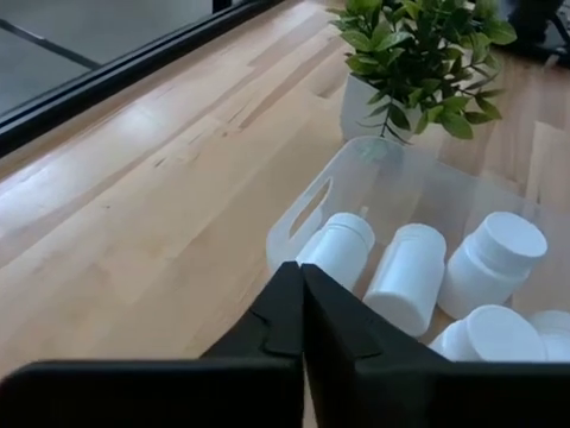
Gripper needs to go left or right to reach the white cap at (510, 247)?
=> right
What is the remaining forward travel for the fingers to reach the white cap at (510, 247)?
=> 10.4 centimeters
